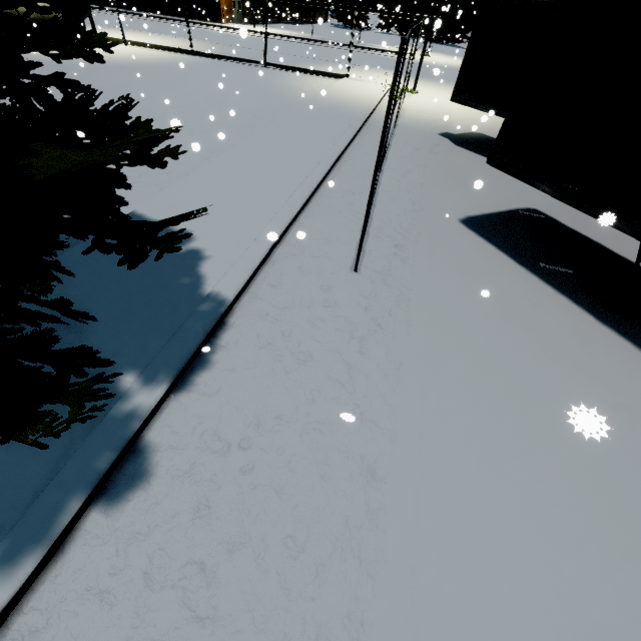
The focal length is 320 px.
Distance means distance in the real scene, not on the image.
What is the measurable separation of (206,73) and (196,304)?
1846 cm

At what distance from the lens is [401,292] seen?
17.7 ft

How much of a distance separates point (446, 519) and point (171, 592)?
7.99 ft

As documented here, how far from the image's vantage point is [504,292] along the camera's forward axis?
5.77m

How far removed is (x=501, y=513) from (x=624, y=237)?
27.4ft

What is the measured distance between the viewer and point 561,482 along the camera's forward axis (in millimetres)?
3436

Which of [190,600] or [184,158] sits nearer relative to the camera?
[190,600]

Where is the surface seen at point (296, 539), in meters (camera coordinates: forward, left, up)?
(2.76, 0.20, -1.89)

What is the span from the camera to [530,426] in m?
3.89

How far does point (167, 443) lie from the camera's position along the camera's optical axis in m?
3.22

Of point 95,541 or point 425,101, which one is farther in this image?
point 425,101

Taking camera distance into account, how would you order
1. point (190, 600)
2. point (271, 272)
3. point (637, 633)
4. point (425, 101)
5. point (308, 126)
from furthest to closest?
point (425, 101), point (308, 126), point (271, 272), point (637, 633), point (190, 600)

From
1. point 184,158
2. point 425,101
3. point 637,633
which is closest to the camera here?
point 637,633

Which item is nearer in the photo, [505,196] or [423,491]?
[423,491]

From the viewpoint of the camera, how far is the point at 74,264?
482 cm

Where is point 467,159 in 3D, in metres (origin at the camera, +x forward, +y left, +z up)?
(11.07, -5.07, 5.55)

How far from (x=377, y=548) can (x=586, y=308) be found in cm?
553

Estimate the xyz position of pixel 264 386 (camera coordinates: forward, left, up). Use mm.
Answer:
(3797, 659, -777)

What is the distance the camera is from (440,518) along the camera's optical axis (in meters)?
3.08

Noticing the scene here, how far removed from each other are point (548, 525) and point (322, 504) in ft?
7.34

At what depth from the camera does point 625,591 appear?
2816 mm

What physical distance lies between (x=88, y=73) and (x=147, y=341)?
1759 cm

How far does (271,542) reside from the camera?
273 centimetres
